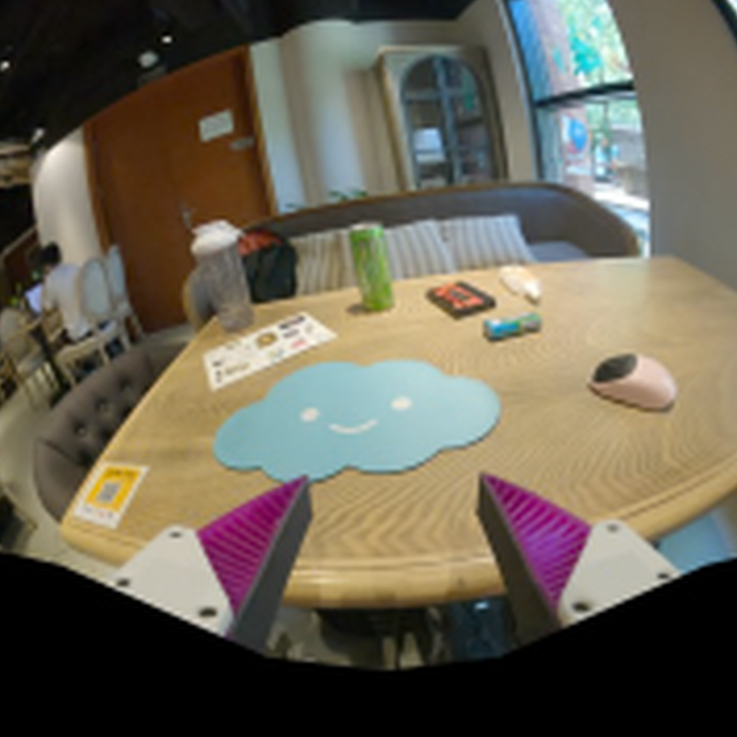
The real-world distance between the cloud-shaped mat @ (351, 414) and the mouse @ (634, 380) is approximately 31 cm.
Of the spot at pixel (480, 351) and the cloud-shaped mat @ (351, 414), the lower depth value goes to the cloud-shaped mat @ (351, 414).
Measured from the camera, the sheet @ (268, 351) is 58 cm away.
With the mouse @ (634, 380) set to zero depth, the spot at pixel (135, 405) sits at 48 cm.
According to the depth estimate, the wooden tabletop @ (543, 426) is 32 cm from the camera.
